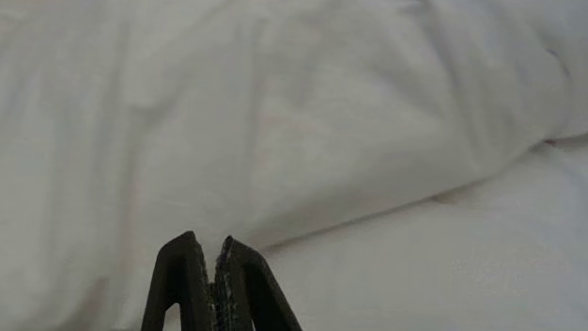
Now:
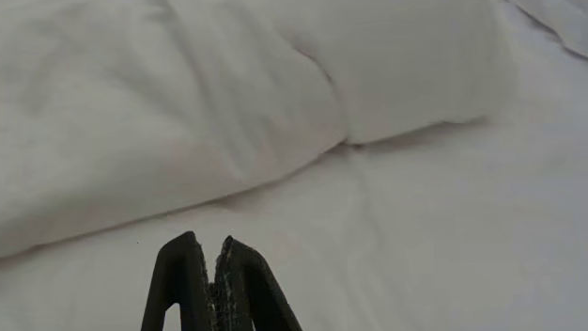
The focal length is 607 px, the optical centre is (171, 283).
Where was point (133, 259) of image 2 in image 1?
[379, 254]
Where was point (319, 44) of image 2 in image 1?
[563, 38]
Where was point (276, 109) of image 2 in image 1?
[516, 103]
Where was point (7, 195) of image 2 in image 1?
[283, 189]
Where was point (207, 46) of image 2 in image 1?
[462, 39]
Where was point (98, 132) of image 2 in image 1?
[361, 125]
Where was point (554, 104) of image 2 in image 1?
out of view
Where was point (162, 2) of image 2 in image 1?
out of view
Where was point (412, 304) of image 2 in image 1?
out of view
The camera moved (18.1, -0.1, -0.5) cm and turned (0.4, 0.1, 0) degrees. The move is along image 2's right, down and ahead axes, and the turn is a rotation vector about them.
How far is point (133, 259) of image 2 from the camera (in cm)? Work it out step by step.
Match in image 1: (379, 254)
Lens distortion: small
With the camera's turn undone = (379, 254) rotated by (-0.4, -0.1, 0) degrees = (378, 258)
Shift in x = 378 − 133 = 245 px
Pixels from centre = 378 − 171 = 207 px
Depth = (focal length × move right − pixels from centre × move ahead) ÷ shift = (607 × 18.1 − 207 × (-0.5)) ÷ 245 = (10986.7 − (-103.5)) ÷ 245 = 11090.2 ÷ 245 = 45.3 cm
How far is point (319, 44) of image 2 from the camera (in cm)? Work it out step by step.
Match in image 1: (563, 38)
Lens distortion: small
With the camera's turn undone = (563, 38) rotated by (-0.4, -0.1, 0) degrees = (560, 43)
Shift in x = 560 − 319 = 241 px
Pixels from centre = 560 − 171 = 389 px
Depth = (focal length × move right − pixels from centre × move ahead) ÷ shift = (607 × 18.1 − 389 × (-0.5)) ÷ 241 = (10986.7 − (-194.5)) ÷ 241 = 11181.2 ÷ 241 = 46.4 cm
